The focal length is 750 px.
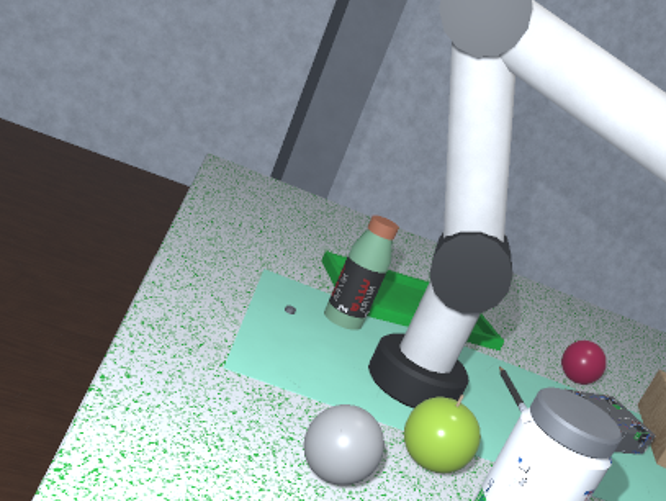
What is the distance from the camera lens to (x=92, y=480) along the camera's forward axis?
449mm

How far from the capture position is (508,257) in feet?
2.073

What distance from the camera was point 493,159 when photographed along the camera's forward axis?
2.067ft

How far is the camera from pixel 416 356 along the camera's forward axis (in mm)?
685

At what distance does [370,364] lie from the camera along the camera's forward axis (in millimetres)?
710

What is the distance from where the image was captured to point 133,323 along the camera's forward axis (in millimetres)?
639

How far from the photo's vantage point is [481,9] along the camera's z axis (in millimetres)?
592

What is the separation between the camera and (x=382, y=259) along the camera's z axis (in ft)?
2.528

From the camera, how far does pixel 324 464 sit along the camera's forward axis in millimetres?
501
